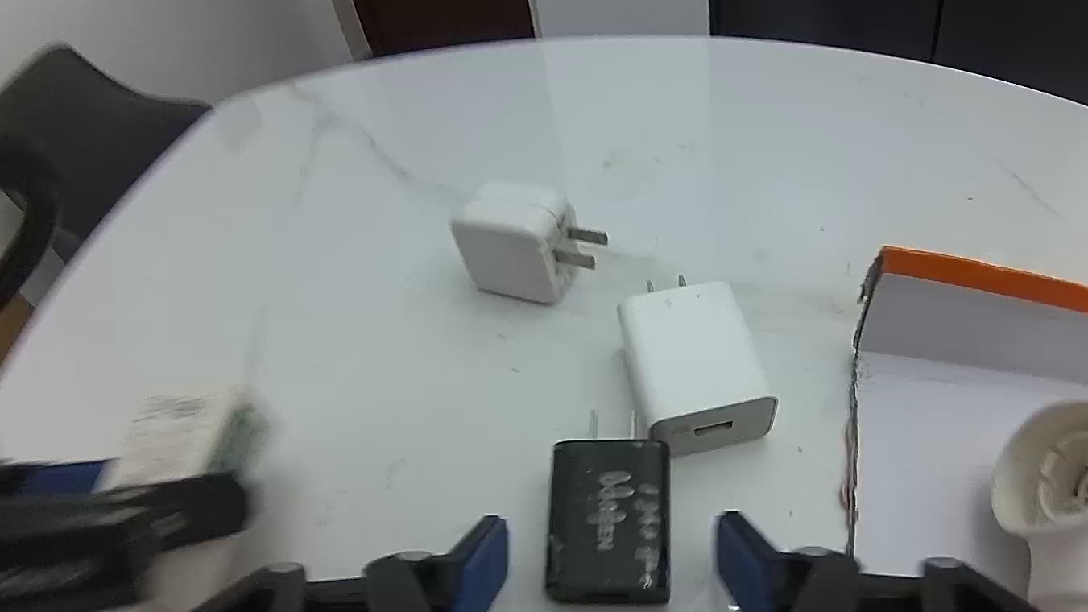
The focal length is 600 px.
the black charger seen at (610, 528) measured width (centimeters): 3.4
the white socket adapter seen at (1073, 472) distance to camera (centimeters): 13.0
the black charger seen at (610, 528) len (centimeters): 4.7
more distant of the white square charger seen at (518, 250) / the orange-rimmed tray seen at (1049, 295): white square charger
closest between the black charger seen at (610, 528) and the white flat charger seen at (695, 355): black charger
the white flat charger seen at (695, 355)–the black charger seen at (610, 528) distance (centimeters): 6.1
